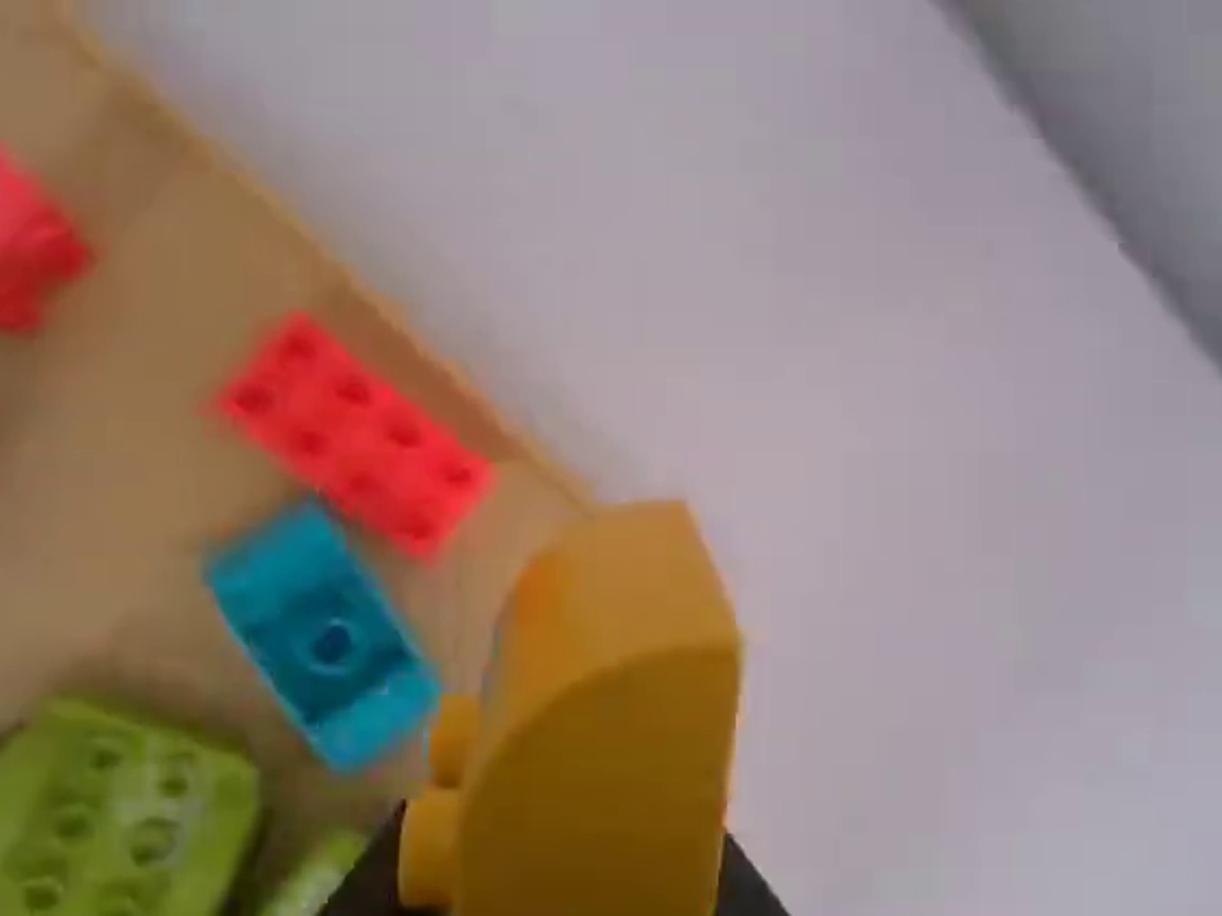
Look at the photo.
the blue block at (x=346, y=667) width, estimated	33 millimetres.
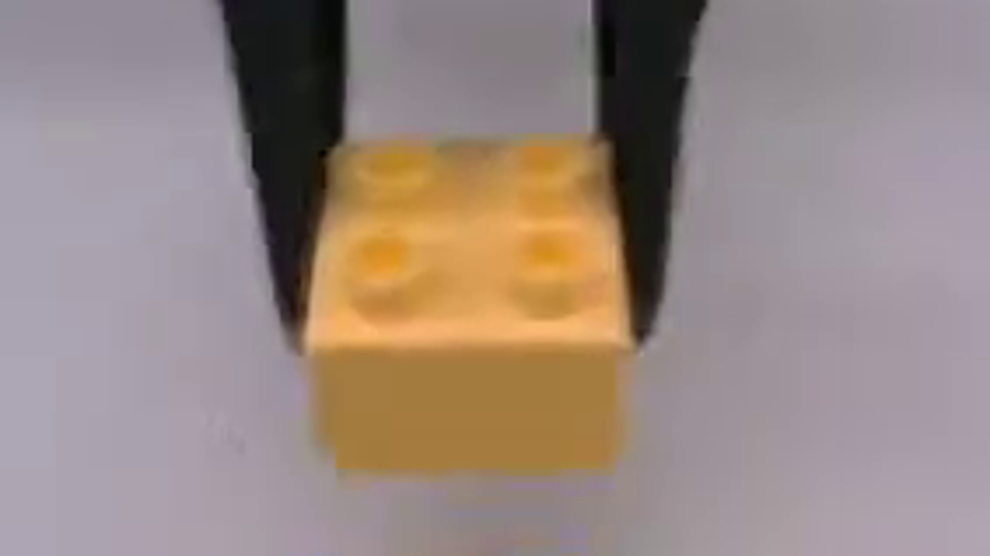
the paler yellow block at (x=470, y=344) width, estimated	32 millimetres.
